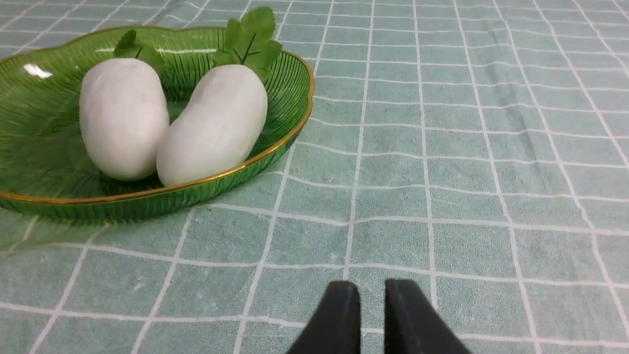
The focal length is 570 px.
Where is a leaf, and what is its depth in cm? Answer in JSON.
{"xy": [252, 49], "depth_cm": 46.4}
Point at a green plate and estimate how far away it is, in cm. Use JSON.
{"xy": [13, 156], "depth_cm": 40.4}
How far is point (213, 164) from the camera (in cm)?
34.3
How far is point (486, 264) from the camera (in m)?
0.323
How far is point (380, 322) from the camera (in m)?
0.288
